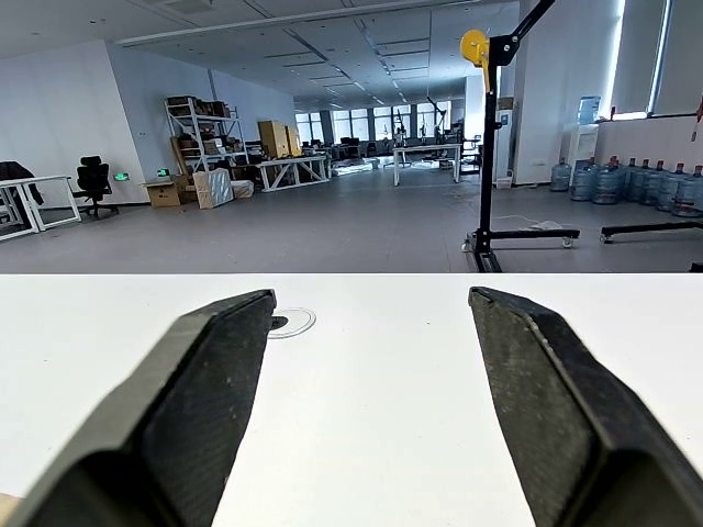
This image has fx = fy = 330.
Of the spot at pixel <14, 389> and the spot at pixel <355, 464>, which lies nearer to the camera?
spot at pixel <355, 464>
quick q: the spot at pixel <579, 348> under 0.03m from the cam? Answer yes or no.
no
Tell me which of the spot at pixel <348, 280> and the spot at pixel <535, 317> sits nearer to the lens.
spot at pixel <535, 317>
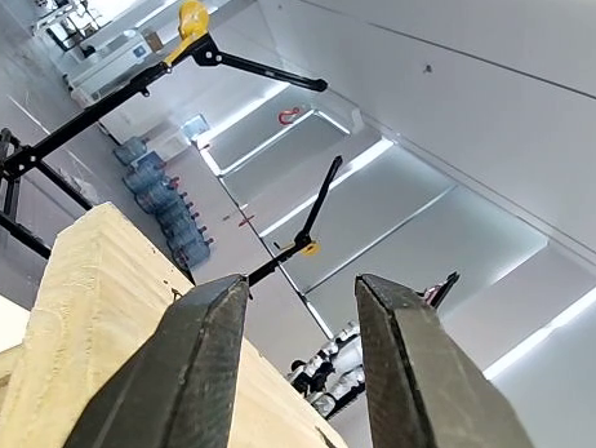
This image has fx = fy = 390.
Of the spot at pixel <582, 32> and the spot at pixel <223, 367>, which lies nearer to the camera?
spot at pixel <223, 367>
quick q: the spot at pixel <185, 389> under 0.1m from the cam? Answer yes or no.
yes
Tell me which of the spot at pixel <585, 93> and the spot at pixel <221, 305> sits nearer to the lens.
spot at pixel <221, 305>
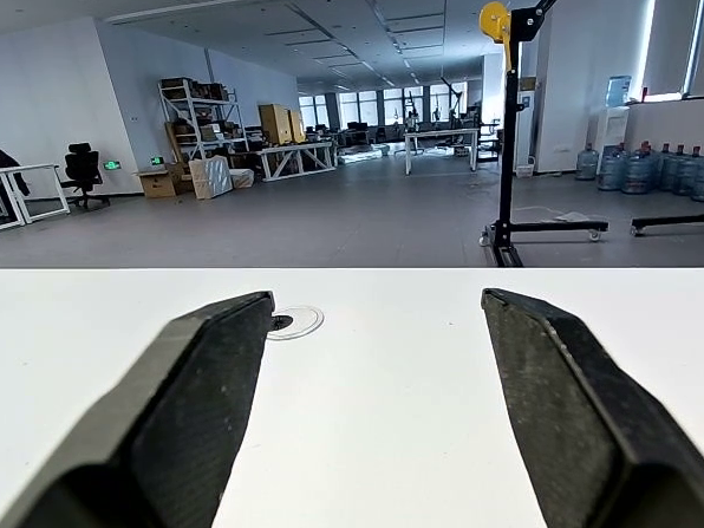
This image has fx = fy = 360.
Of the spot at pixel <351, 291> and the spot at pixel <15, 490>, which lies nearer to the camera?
spot at pixel <15, 490>
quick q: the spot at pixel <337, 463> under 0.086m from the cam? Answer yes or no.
no
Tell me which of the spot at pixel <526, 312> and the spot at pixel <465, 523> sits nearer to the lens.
spot at pixel <526, 312>
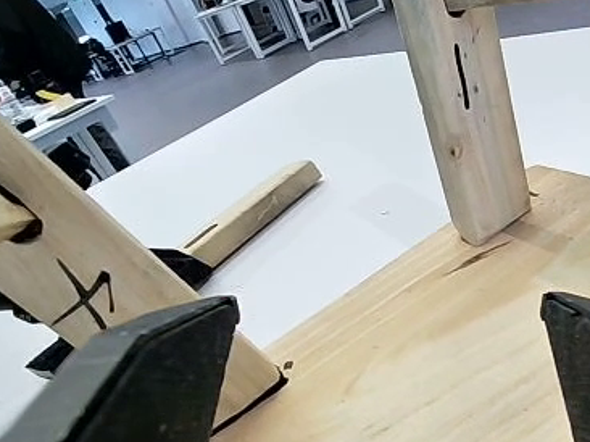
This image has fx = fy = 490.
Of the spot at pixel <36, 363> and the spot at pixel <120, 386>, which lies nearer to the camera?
spot at pixel <120, 386>
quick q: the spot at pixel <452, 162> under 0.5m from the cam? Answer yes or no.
yes
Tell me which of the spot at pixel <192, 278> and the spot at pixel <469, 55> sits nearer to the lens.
spot at pixel <469, 55>
